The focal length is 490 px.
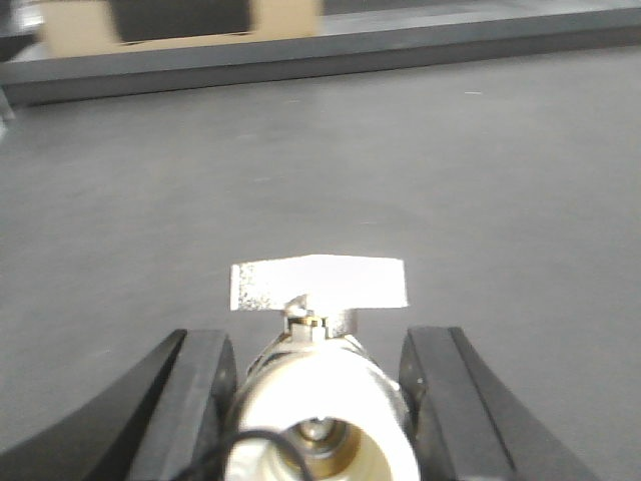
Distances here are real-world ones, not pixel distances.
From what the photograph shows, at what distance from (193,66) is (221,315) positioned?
20.27 inches

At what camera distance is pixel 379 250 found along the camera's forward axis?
59.1cm

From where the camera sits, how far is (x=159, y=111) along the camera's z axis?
0.854 meters

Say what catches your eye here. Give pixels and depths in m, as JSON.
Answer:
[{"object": "silver valve", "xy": [321, 402], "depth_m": 0.090}, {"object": "flat silver handle", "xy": [318, 284], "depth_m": 0.123}]

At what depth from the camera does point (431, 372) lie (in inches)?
3.61

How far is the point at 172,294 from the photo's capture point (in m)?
0.552

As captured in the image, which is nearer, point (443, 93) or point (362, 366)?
point (362, 366)

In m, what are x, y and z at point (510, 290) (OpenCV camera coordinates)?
(0.219, 0.077, 0.541)

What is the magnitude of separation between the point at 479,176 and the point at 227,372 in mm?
644

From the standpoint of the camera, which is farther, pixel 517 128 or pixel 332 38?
pixel 332 38

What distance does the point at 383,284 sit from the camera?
129 millimetres

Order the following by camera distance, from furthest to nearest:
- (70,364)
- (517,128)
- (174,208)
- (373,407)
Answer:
1. (517,128)
2. (174,208)
3. (70,364)
4. (373,407)

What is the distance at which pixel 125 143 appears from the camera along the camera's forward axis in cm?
78.4

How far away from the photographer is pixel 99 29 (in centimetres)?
80.7

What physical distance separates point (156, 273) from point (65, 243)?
0.450 feet

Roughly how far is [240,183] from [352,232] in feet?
0.596

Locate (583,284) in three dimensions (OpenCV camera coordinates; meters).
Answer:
(0.300, 0.071, 0.545)

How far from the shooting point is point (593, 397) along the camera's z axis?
1.453ft
